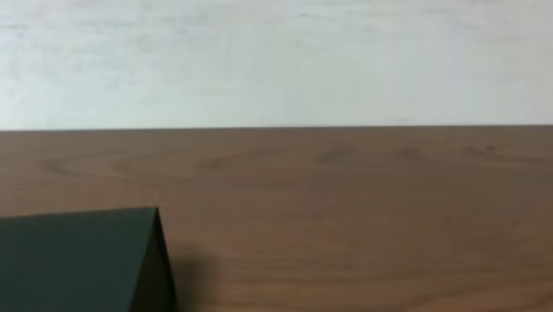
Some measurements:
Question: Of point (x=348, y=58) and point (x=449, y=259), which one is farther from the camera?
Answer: point (x=348, y=58)

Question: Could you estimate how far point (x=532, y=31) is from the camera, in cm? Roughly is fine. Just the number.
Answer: 54

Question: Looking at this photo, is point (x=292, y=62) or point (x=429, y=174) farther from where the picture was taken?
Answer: point (x=292, y=62)

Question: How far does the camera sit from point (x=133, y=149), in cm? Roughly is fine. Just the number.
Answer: 59

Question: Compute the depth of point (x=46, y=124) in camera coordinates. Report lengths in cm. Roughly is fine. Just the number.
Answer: 66

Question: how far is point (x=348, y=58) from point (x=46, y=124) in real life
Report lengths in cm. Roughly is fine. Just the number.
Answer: 42

